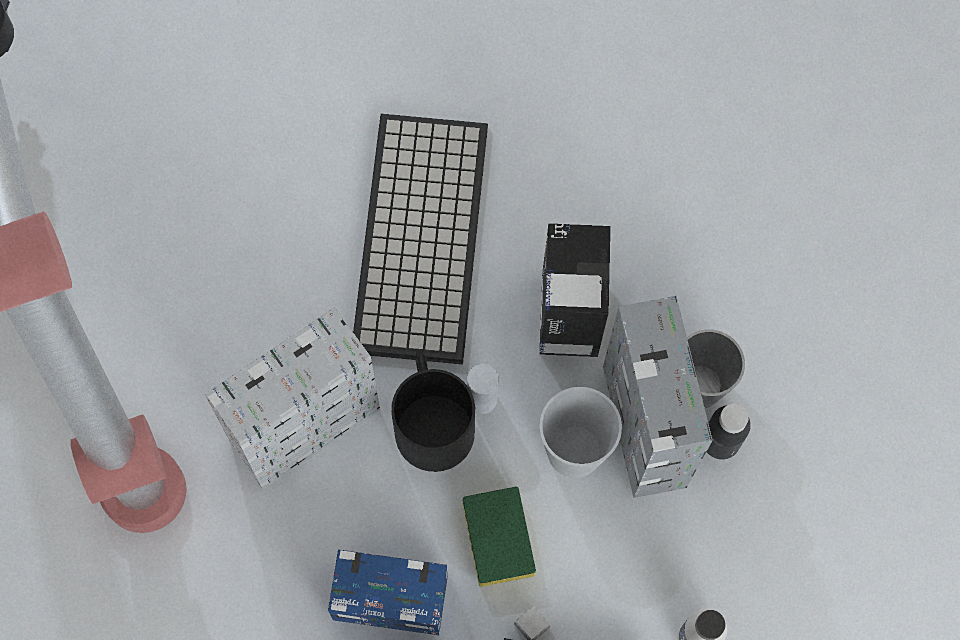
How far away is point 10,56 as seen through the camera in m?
2.160

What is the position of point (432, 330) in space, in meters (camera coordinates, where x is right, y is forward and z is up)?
(-0.055, 2.038, -0.012)

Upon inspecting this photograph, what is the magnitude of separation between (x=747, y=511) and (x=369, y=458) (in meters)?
0.432

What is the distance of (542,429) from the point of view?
1903 millimetres

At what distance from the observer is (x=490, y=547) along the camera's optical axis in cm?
194.8

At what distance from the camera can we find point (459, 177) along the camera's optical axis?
2100mm

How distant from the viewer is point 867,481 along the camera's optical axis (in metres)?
2.004

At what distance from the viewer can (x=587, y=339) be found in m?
1.983

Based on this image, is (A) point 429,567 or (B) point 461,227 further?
(B) point 461,227

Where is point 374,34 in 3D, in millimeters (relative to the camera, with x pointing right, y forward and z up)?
(-130, 2173, 351)

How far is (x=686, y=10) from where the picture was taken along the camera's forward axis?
86.06 inches

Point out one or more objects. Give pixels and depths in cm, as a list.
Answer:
- block [532,624]: 192.7 cm
- mug [433,418]: 201.9 cm

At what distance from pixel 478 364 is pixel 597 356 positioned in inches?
6.49

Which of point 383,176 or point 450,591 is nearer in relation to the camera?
point 450,591

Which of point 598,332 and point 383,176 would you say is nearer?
point 598,332

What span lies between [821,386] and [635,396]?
31.0cm

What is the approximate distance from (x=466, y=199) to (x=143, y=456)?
51.7 cm

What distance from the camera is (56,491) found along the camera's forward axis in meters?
1.993
